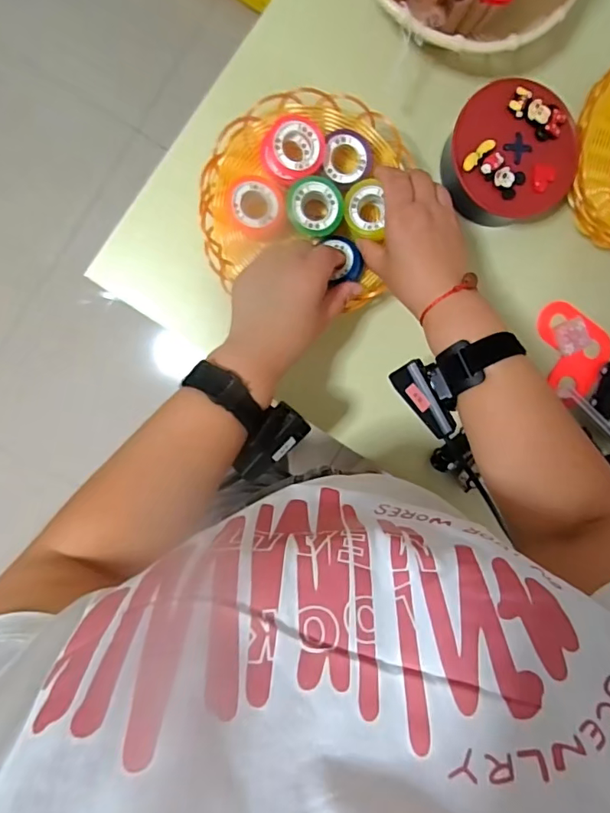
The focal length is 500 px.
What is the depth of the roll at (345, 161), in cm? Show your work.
Edge pixels: (348, 129), (348, 185)
True span ≈ 5.1 cm
Span in the image = 185 - 129 = 56 px
Distance from the camera = focal length * true span / span in the image = 500 * 5.1 / 56 = 45.5 cm
